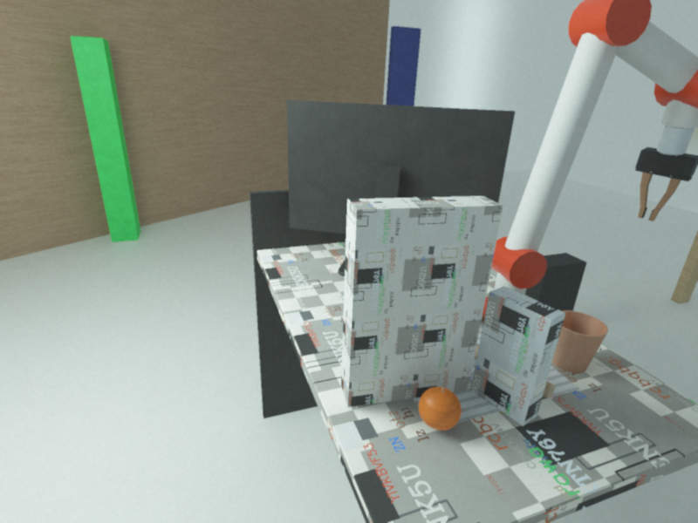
Farther one, the cup at (576,344) or the surface at (172,375)? Answer in a sentence. -> The surface at (172,375) is deeper.
how far past the box at (414,294) is the monitor at (388,156), depth-wise
Report lengths in inches. Tell me briefly. -> Approximately 16.8 inches.
Depth reading at the surface at (9,379), in inches? Tell me briefly. -> Approximately 63.6 inches.
Tell me how far into the scene the surface at (381,217) sits, measured from the camera. Report lengths in inches. Tell me briefly. -> About 20.8 inches from the camera.
